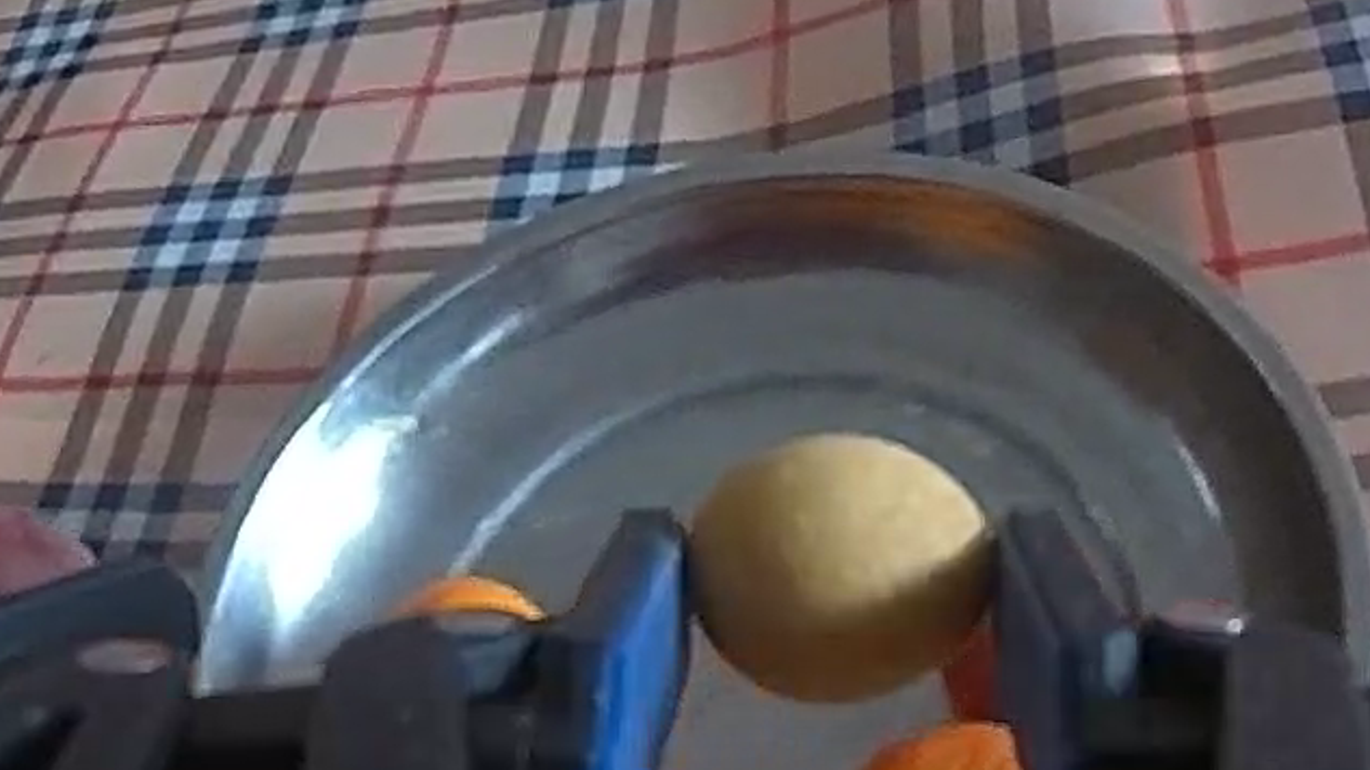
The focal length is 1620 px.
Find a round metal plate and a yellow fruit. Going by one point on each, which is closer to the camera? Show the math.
Round metal plate: pixel (708, 312), depth ≈ 33.4 cm
Yellow fruit: pixel (840, 565), depth ≈ 13.2 cm
Comparison: 13.2 < 33.4
Answer: yellow fruit
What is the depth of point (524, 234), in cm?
33.4
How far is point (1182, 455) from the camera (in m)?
0.288
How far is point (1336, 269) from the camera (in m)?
0.312
